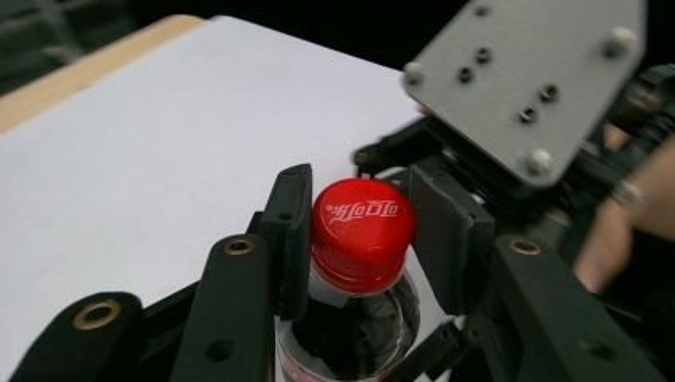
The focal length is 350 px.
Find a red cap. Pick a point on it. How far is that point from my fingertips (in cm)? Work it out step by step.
Where the fingertips would meet: pixel (368, 197), depth ≈ 11.2 cm
Red cap: pixel (362, 212), depth ≈ 9.9 cm
Ahead = object depth − fingertip depth = 9.9 − 11.2 = -1.3 cm
Right of the fingertips ≈ -0.3 cm
Down from the fingertips ≈ 0.4 cm
Distance = √(ahead² + right² + down²) = √((-1.3)² + (-0.3)² + 0.4²) = 1.4 cm
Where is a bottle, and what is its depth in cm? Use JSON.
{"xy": [347, 343], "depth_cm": 11.1}
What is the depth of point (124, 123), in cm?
39.0
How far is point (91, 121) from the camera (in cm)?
38.6
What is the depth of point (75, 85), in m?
0.446
